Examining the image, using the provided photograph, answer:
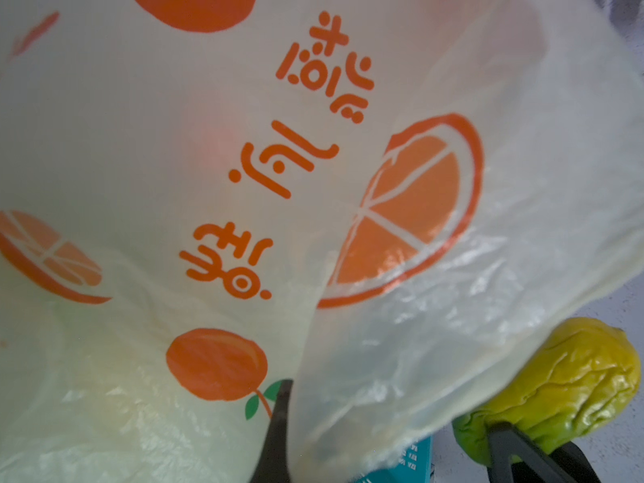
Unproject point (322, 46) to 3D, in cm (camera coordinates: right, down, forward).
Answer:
(0.0, -7.6, 11.3)

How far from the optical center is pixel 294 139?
120 mm

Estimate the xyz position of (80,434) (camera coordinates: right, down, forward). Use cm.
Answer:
(-9.9, 7.4, 10.5)

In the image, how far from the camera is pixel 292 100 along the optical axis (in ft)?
0.383

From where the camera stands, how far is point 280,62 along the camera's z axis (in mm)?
113

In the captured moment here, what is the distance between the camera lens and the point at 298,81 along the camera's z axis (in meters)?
0.115

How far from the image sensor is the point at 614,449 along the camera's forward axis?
549mm

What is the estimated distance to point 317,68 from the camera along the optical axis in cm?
11.4

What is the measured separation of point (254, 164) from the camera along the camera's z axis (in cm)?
12.2

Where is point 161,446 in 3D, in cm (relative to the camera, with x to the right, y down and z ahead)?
(-7.5, 9.0, 12.2)

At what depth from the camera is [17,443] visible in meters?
0.093

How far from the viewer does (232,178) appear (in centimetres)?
12.2
